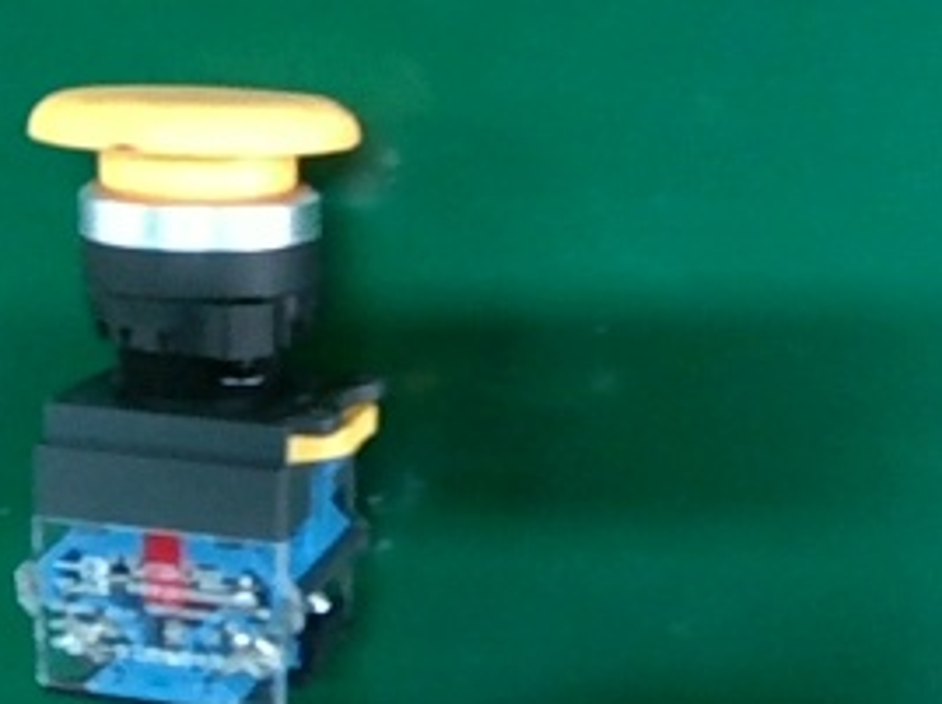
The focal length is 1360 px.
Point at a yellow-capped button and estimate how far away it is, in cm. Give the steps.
Pixel: (169, 141)
Edge pixels: (54, 143), (355, 143)
Apparent size = 355 - 54 = 301 px
Physical size ~ 3.7 cm
Distance from the camera = focal length * physical size / apparent size = 1360 * 3.7 / 301 = 16.7 cm
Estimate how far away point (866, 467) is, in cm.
18.3
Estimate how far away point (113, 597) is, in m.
0.170
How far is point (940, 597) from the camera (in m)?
0.186
